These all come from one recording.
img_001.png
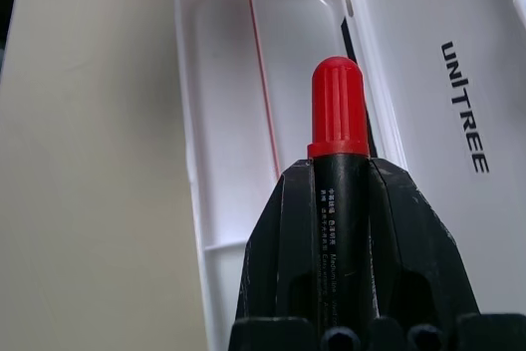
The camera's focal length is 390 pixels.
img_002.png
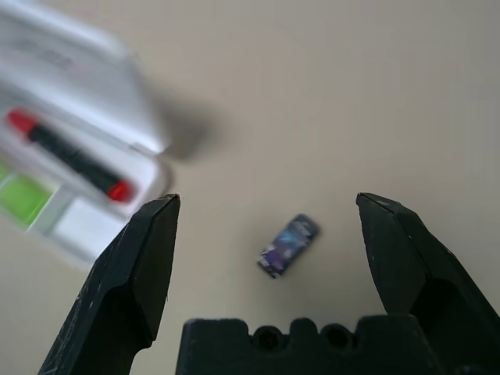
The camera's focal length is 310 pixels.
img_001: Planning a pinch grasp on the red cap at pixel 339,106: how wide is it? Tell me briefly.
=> Roughly 1.7 centimetres.
